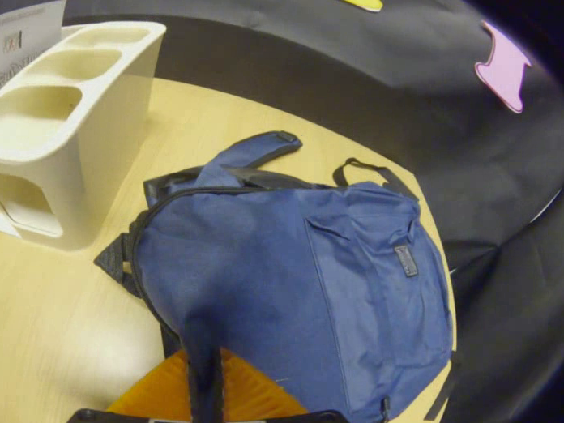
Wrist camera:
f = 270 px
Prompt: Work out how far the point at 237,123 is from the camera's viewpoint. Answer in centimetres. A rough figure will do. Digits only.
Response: 49

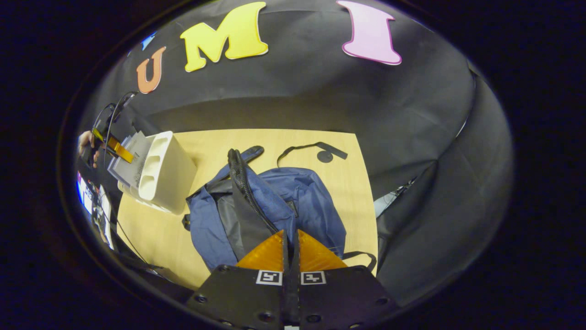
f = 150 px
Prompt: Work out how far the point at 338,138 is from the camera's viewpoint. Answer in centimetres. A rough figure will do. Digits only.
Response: 56

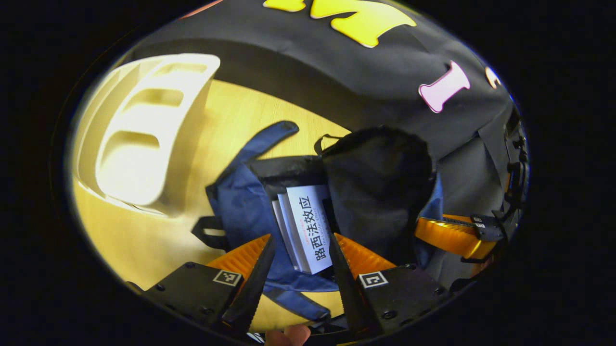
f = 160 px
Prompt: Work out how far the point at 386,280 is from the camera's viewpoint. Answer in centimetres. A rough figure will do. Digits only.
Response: 6

